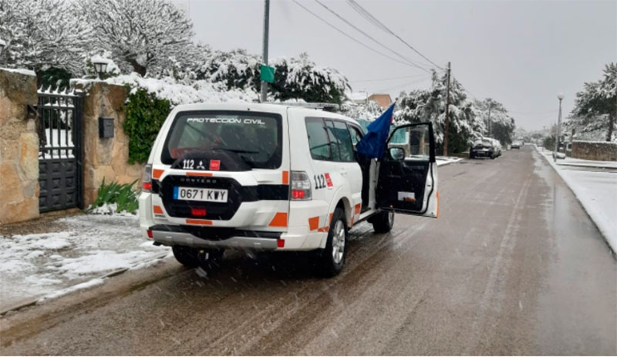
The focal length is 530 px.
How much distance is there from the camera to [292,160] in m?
5.02

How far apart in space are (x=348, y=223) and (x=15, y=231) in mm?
4550

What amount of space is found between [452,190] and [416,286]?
1041cm

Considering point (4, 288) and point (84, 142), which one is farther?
point (84, 142)

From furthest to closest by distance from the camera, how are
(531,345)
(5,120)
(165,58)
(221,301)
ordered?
(165,58)
(5,120)
(221,301)
(531,345)

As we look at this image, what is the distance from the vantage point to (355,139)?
23.5ft

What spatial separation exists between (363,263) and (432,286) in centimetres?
112

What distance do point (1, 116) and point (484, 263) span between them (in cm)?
678

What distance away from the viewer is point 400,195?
727cm

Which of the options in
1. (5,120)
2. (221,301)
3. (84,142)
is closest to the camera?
(221,301)

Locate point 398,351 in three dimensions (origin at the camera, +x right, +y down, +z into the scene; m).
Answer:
(0.66, 1.26, 3.86)

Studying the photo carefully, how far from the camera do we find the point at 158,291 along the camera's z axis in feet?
17.0

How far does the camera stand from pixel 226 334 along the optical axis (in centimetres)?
411

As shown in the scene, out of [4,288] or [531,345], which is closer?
[531,345]

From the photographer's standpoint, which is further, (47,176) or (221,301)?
(47,176)

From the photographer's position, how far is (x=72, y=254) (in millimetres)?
6277

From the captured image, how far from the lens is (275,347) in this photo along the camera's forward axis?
12.7ft

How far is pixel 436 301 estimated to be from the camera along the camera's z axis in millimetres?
5008

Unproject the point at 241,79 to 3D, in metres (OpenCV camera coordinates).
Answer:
(-3.11, -4.58, 24.31)

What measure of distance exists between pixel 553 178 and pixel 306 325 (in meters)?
20.2

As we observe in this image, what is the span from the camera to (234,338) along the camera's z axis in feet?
13.2

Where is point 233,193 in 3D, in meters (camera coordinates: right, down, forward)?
(-0.69, 0.13, 4.81)

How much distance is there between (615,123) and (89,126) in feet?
175
